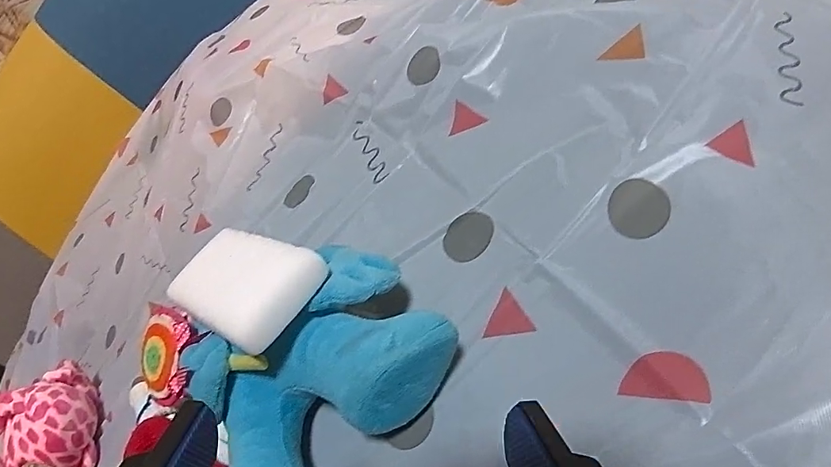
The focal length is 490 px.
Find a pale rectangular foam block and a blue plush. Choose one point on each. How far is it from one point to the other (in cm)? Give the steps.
Pale rectangular foam block: pixel (244, 287), depth ≈ 23.2 cm
Blue plush: pixel (381, 369), depth ≈ 20.1 cm
Difference in the image plane ≈ 7.3 cm
Depth difference = 23.2 - 20.1 = 3.1 cm
Total distance = √(difference in the image plane² + depth difference²) = √(7.3² + 3.1²) = 7.9 cm
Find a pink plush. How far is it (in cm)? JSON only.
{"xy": [46, 422], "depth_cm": 36.1}
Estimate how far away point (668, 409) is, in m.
0.152
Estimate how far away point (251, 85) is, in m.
0.444
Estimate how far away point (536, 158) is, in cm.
24.6
